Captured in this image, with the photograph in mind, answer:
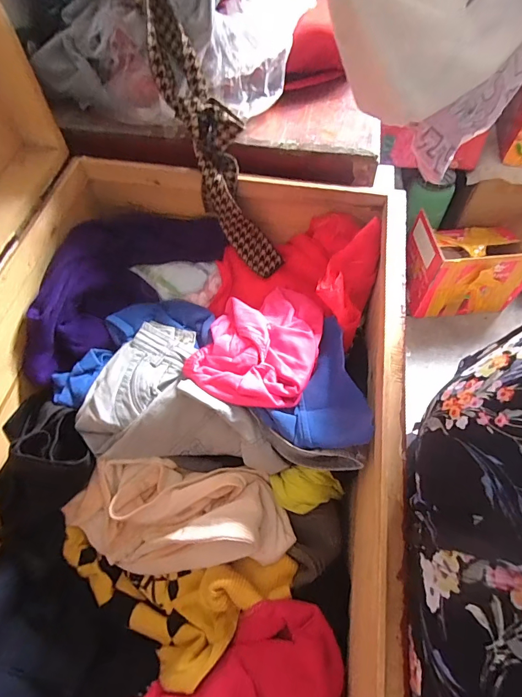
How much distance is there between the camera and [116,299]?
51.4cm

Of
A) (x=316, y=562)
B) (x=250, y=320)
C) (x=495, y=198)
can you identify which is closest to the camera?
(x=316, y=562)

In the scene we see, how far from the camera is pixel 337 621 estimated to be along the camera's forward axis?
1.245 ft

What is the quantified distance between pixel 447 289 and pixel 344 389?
124.7cm

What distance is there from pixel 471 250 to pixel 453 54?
1.486 m

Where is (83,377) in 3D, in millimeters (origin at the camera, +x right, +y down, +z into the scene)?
(-229, 37, 486)

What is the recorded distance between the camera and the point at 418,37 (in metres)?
0.230

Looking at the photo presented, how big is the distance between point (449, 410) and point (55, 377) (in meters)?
0.460

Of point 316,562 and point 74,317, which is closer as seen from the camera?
point 316,562

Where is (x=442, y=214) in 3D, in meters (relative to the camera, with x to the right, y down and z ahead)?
(0.764, -0.568, 1.599)

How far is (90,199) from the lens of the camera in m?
0.580

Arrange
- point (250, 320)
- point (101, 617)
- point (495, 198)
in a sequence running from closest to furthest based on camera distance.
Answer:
point (250, 320) → point (101, 617) → point (495, 198)

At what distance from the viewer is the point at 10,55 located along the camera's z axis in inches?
16.88

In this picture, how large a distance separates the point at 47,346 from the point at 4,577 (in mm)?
298

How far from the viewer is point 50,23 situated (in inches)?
20.07

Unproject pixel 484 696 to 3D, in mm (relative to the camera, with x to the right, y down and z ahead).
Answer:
(108, 168, 184)

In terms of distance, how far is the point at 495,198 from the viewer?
153.4cm

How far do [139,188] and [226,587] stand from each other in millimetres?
521

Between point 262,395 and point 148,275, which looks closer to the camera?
point 262,395

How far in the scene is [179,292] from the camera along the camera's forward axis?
1.802ft

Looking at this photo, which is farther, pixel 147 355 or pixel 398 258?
pixel 147 355

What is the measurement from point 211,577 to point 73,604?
24.0 cm

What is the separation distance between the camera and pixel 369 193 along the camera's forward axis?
1.578 ft
